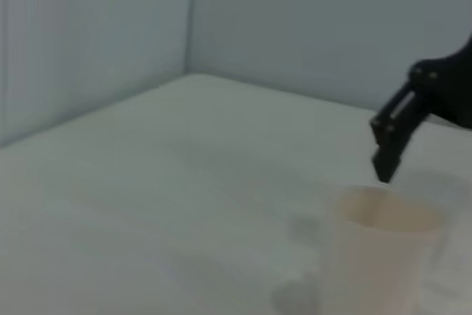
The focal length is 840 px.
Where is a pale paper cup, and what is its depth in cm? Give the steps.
Pixel: (376, 267)
Edges: (322, 248), (420, 284)
Size in pixels = √((420 − 322)² + (284 − 248)²) = 104 px
Real size ≈ 6.1 cm
Distance from the camera = focal length × real size ÷ size in pixels = 840 × 6.1 ÷ 104 = 49.3 cm
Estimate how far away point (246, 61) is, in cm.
104.2
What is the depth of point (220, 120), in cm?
89.7
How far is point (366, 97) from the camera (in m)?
0.984
